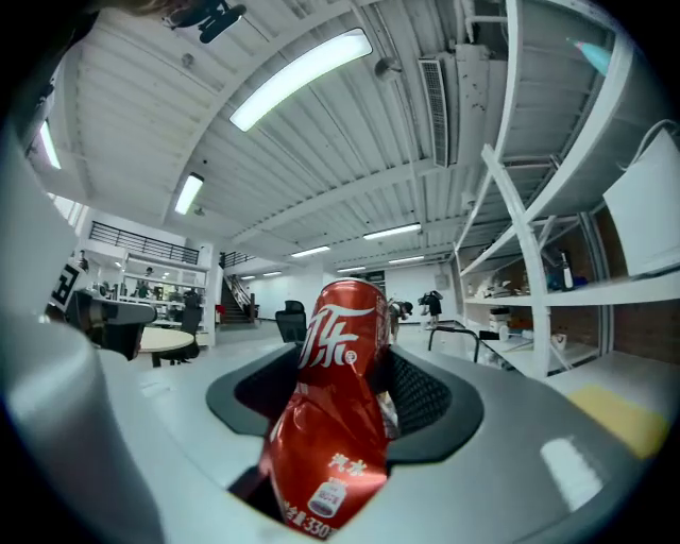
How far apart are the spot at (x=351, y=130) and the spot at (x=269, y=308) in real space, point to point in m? ~6.06 m
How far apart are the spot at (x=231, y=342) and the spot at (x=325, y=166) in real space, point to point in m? ~4.42 m
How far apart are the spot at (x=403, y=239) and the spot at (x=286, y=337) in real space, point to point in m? ~3.89 m
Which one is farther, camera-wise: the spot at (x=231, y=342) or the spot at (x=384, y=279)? the spot at (x=384, y=279)
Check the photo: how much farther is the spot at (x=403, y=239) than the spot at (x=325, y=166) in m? ~2.43 m
